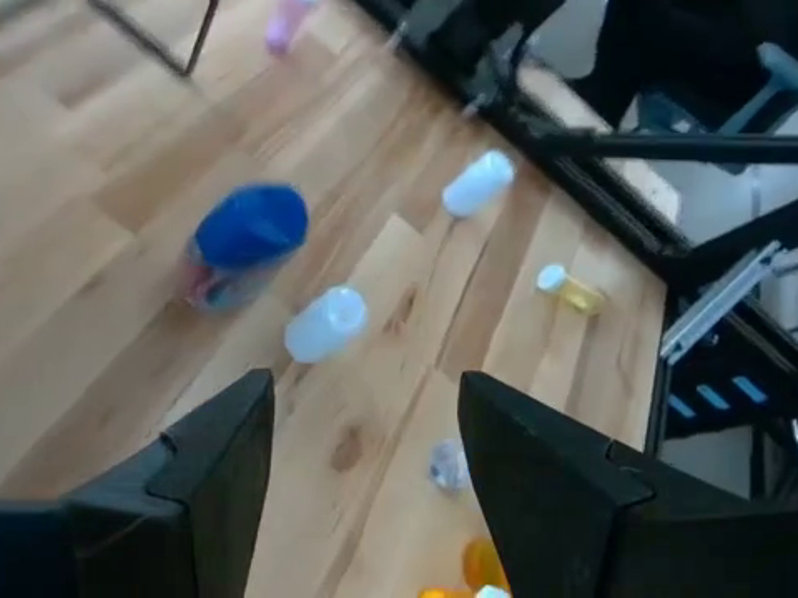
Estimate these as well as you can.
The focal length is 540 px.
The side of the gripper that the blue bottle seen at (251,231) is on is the left.
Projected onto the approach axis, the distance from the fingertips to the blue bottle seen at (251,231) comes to seven inches.
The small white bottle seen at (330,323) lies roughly eight inches from the fingertips.
